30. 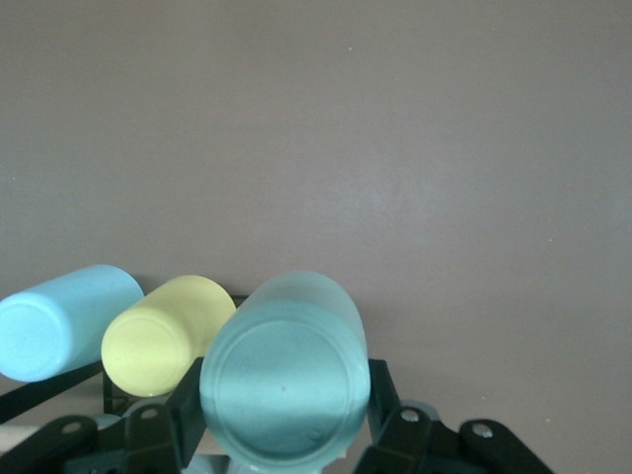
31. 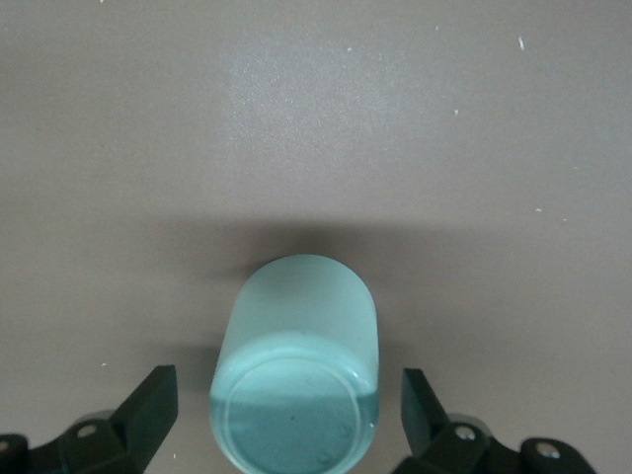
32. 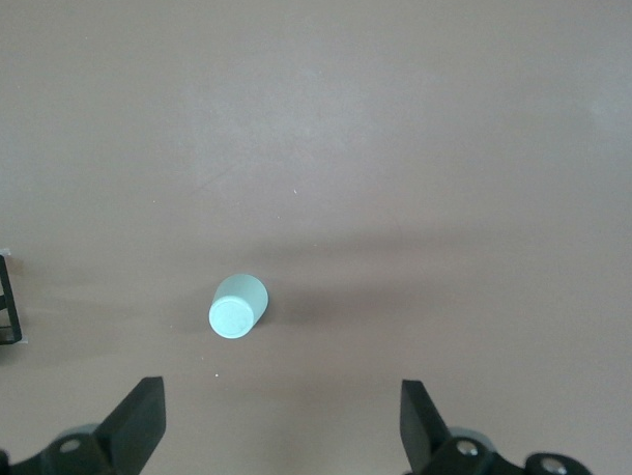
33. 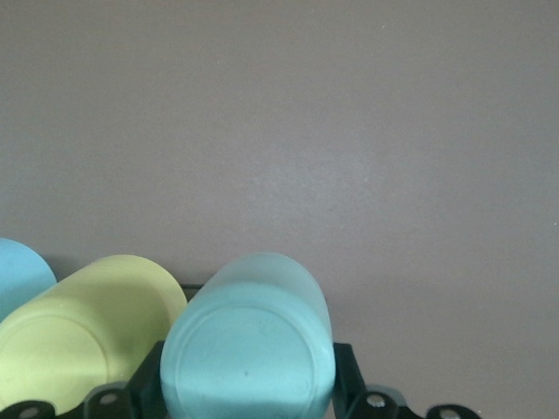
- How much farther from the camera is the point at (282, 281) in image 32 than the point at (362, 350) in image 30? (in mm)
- 445 millimeters
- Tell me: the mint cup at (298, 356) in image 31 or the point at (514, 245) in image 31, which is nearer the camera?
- the mint cup at (298, 356) in image 31
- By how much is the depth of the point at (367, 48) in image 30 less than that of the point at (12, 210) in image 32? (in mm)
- 162 millimeters
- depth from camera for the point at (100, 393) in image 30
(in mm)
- 397 millimeters
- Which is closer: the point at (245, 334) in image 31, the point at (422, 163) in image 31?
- the point at (245, 334) in image 31
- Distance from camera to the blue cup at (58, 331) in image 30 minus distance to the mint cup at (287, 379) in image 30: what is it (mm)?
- 109 millimeters
